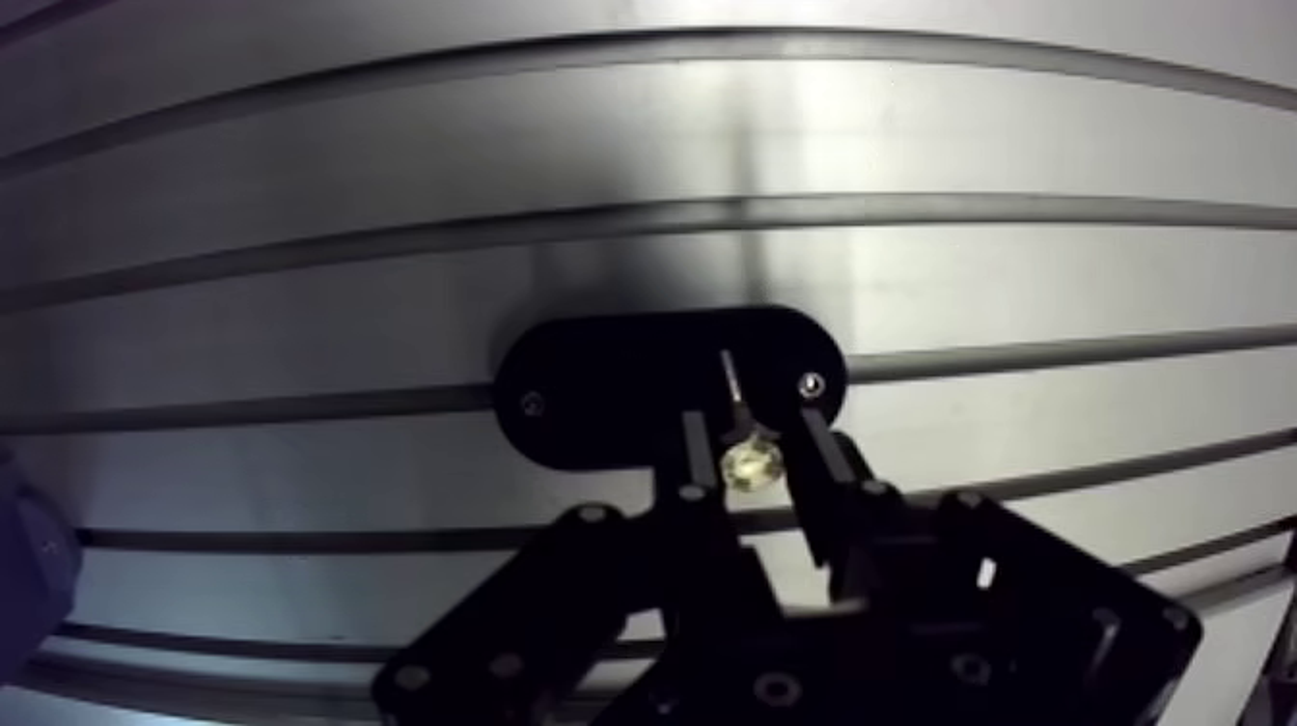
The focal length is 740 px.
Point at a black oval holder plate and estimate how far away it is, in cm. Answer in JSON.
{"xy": [601, 379], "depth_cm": 21.2}
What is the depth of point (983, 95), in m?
0.197
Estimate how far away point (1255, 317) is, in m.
0.219
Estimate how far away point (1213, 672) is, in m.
0.258
